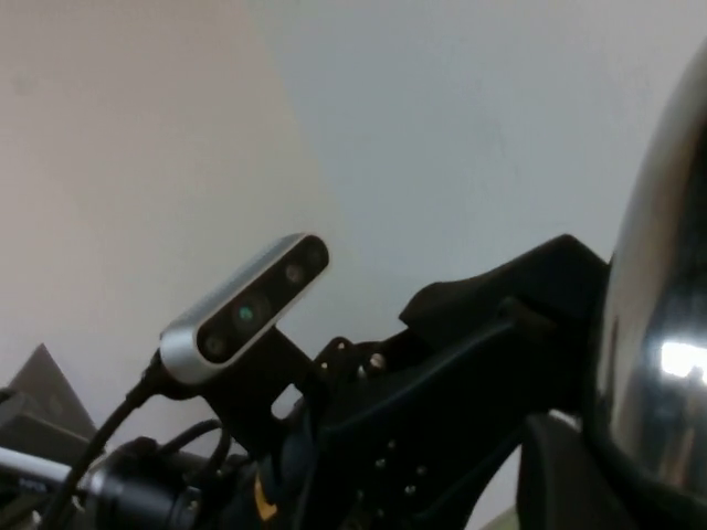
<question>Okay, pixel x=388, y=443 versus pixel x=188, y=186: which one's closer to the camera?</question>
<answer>pixel x=388, y=443</answer>
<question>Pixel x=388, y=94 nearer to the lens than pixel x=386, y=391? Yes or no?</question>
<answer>no</answer>
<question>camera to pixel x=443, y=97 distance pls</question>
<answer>33 in</answer>
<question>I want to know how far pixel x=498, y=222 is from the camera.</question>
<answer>35 in</answer>
